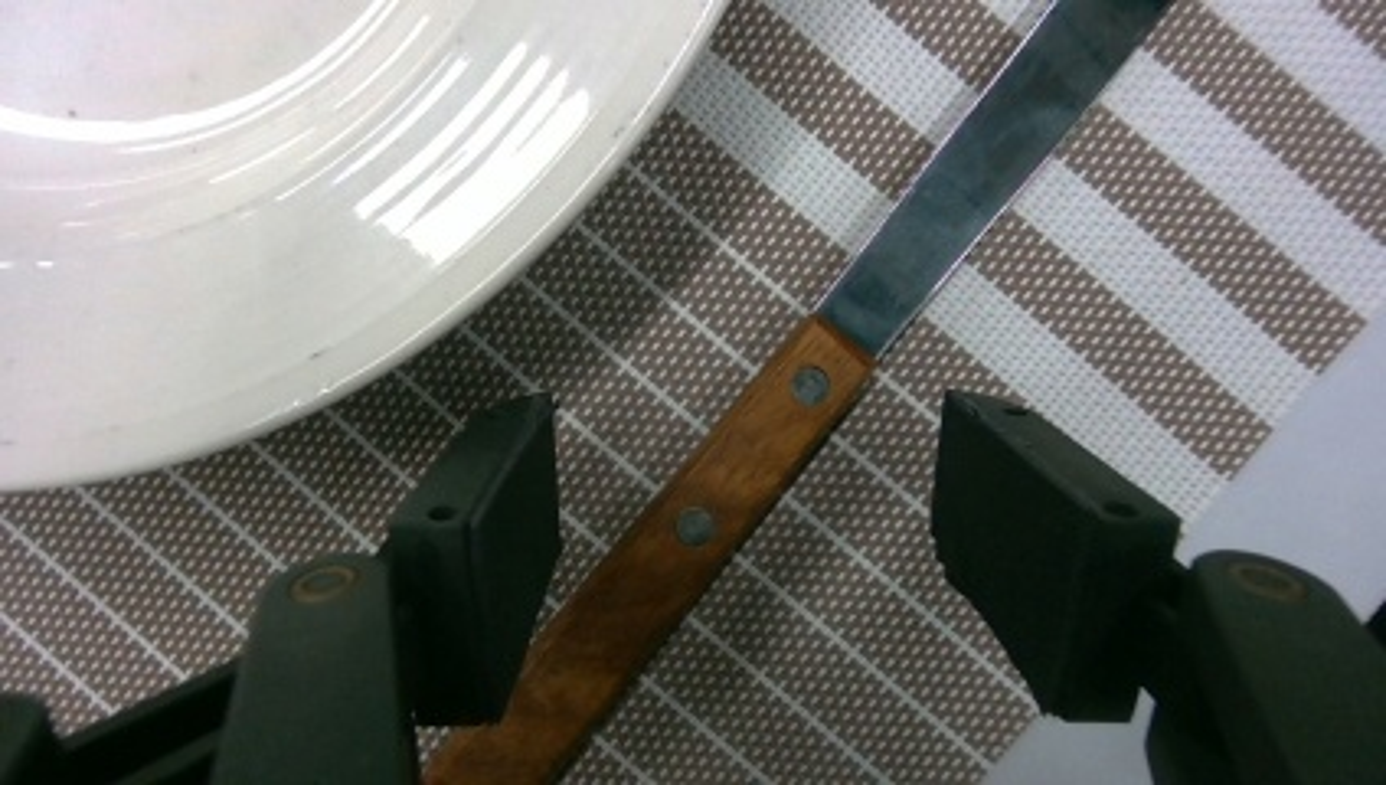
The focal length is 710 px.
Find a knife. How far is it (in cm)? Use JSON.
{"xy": [593, 645], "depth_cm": 11.0}
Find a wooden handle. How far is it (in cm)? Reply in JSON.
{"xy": [632, 600], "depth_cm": 11.0}
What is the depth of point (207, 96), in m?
0.110
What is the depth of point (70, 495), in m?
0.122
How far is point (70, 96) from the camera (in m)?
0.109
